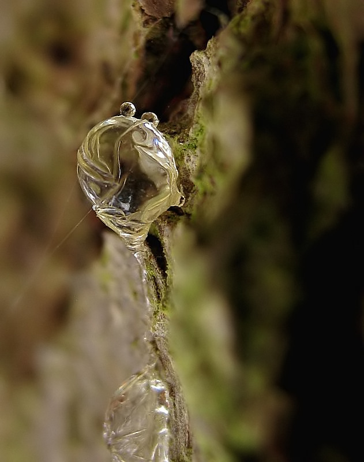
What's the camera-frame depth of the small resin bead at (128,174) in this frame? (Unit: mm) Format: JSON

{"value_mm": 50}

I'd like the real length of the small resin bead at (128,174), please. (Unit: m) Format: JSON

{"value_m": 0.010}

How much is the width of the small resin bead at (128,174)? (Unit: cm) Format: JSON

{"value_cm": 0.7}

